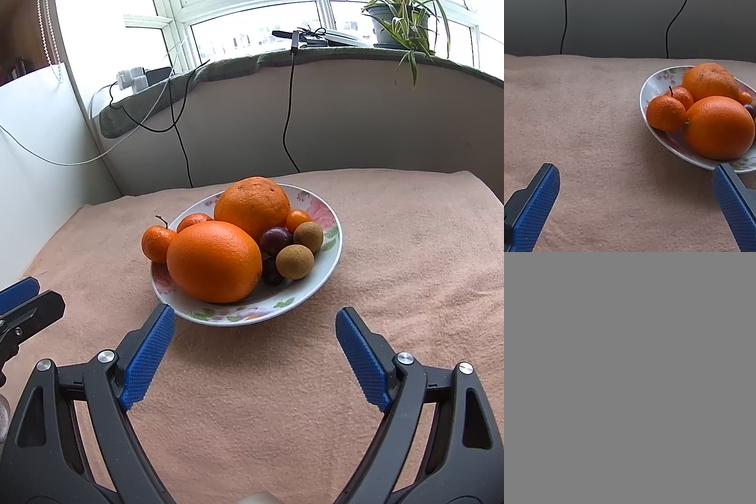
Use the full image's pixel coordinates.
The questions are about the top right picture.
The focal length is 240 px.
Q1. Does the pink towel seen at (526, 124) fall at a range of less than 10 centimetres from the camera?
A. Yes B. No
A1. B.

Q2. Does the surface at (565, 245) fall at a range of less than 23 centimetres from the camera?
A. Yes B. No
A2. A.

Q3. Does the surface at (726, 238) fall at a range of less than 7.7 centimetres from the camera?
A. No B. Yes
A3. A.

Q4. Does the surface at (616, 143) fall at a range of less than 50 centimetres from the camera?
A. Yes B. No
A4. A.

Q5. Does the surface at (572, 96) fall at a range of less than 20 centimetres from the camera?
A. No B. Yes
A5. A.

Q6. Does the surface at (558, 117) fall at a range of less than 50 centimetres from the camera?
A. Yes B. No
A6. A.

